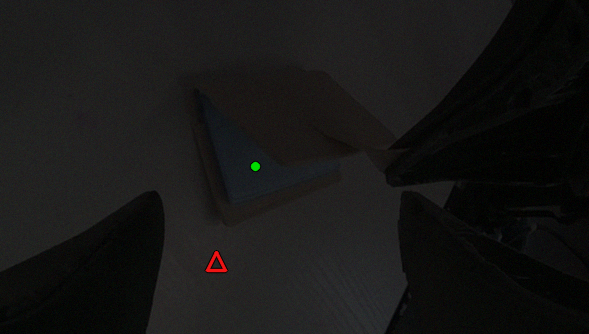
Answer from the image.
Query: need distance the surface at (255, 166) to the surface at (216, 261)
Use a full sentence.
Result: The Euclidean distance from the surface at (255, 166) to the surface at (216, 261) measures 5.8cm.
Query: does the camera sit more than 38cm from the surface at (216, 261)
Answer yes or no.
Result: No
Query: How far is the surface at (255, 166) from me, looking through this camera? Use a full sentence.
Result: The distance from the camera to the surface at (255, 166) is 29.6cm.
